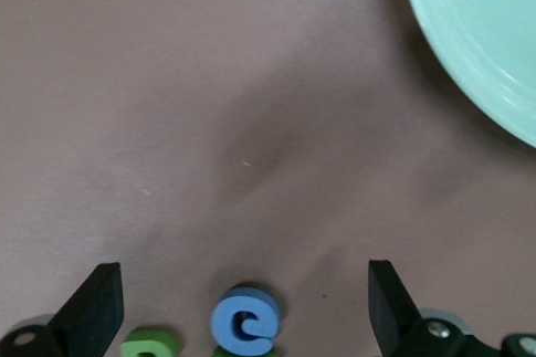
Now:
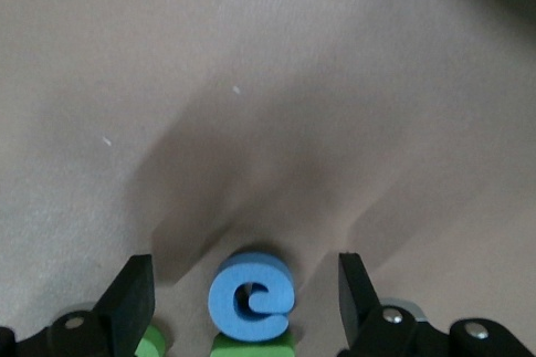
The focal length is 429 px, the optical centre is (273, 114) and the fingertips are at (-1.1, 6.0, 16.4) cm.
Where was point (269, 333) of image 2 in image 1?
[256, 351]
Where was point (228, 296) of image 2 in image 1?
[227, 319]
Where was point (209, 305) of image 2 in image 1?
[211, 324]
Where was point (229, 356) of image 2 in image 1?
out of view
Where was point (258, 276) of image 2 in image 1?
[251, 307]
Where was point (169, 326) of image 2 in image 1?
[181, 334]
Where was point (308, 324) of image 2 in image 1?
[289, 347]
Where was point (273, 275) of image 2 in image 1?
[263, 308]
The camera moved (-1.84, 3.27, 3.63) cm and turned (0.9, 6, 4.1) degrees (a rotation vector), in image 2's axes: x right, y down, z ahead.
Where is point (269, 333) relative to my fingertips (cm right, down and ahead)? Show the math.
In image 1: (256, 351)
Lens distortion: small
Corrected for the turn = (256, 351) rotated by (-0.9, -6, -4.1) degrees = (228, 364)
Shift in x = 228 - 269 = -41 px
Pixels from centre = 228 - 273 = -45 px
Depth = (focal length × move right - pixels from centre × move ahead) / shift = (429 × (-1.84) - (-45) × 3.63) / (-41) = (-789.36 - (-163.35)) / (-41) = -626.01 / (-41) = 15.3 cm
Right of the camera = (x - centre x) × depth / focal length = (269 - 273) × 15.3 / 429 = -0.1 cm
Down from the camera = (y - centre y) × depth / focal length = (333 - 114) × 15.3 / 429 = 7.8 cm
From the fingertips = (right, down, depth) - fingertips = (-0.1, 7.8, 15.3) - (-1.1, 6.0, 16.4) = (1.0, 1.8, -1.1) cm
Between the fingers? maybe
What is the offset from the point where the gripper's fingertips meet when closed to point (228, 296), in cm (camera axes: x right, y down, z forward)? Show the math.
In image 1: (227, 319)
Lens distortion: small
Corrected for the turn = (227, 319) rotated by (-0.9, -6, -4.1) degrees = (196, 335)
Shift in y = 335 - 296 = 39 px
Pixels from centre = 335 - 114 = 221 px
Depth = (focal length × move down - pixels from centre × move ahead) / shift = (429 × 3.27 - 221 × 3.63) / 39 = (1402.83 - 802.23) / 39 = 600.6 / 39 = 15.4 cm
Right of the camera = (x - centre x) × depth / focal length = (228 - 273) × 15.4 / 429 = -1.6 cm
Down from the camera = (y - centre y) × depth / focal length = (296 - 114) × 15.4 / 429 = 6.5 cm
From the fingertips = (right, down, depth) - fingertips = (-1.6, 6.5, 15.4) - (-1.1, 6.0, 16.4) = (-0.5, 0.5, -1.0) cm
Between the fingers? yes
